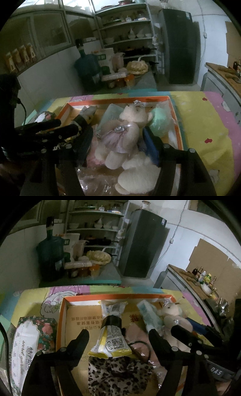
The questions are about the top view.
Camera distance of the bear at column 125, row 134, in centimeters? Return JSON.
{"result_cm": 11.6}
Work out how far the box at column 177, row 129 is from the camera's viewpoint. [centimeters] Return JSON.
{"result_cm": 12.9}
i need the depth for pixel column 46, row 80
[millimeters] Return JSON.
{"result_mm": 563}
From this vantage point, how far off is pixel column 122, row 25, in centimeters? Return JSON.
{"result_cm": 133.5}
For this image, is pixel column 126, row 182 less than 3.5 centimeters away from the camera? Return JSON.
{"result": false}
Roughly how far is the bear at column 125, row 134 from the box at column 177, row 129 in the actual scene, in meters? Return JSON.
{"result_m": 0.093}
